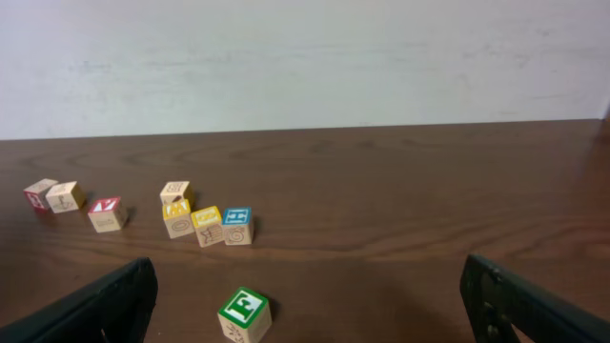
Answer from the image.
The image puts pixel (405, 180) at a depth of 0.436 meters.
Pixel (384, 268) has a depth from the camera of 0.307 meters.
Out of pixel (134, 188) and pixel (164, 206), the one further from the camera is pixel (134, 188).
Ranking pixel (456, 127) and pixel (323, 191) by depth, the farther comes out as pixel (456, 127).
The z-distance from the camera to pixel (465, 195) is 0.398 meters.
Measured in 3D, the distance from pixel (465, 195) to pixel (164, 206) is 0.376 meters.
